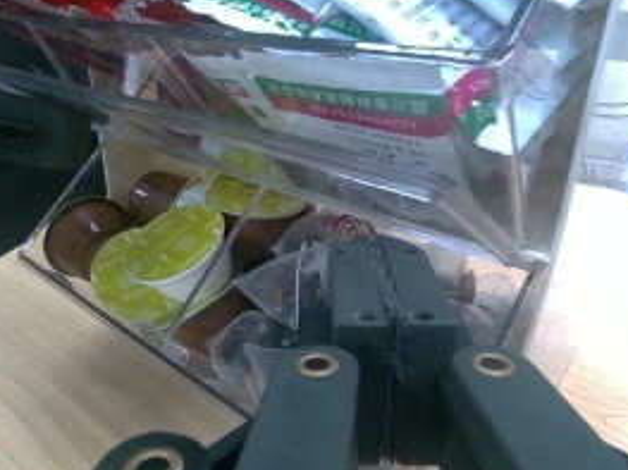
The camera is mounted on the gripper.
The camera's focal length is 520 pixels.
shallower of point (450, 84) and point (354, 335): point (354, 335)
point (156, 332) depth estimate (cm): 24
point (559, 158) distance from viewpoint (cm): 15
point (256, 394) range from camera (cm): 23
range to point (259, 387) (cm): 23
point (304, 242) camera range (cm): 26
